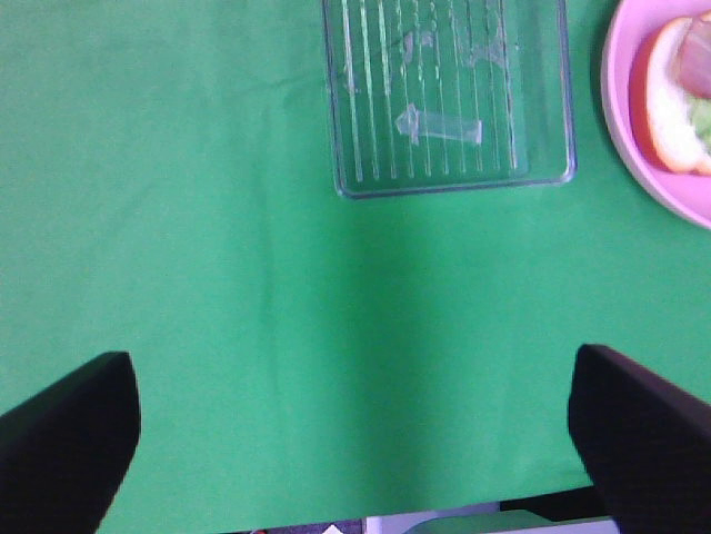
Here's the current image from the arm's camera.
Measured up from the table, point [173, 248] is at 0.000m.
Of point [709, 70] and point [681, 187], point [709, 70] is higher.
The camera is 0.346m above the table.
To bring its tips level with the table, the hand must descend 0.226m.
